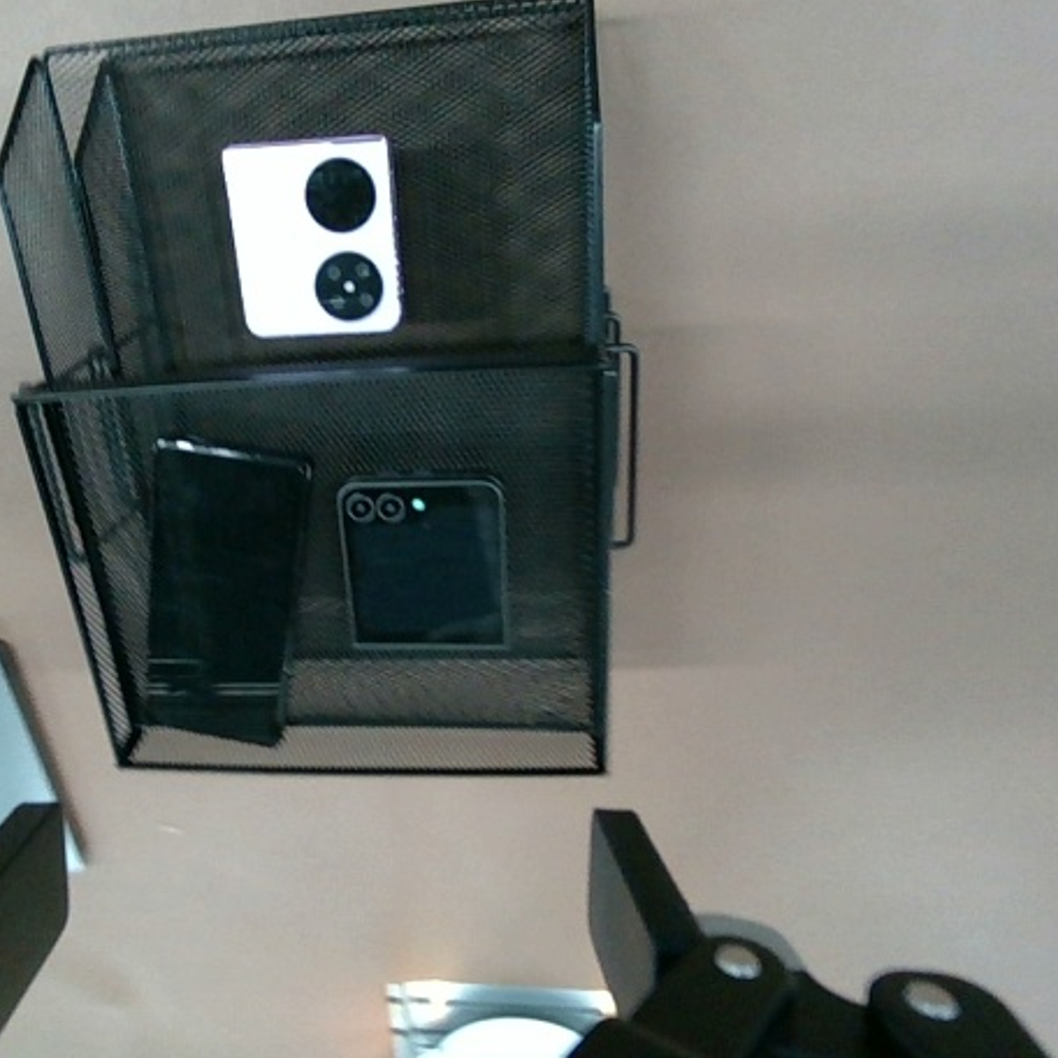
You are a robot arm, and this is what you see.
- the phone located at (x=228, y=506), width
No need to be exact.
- around 71mm
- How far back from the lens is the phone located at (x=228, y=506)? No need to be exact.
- around 411mm
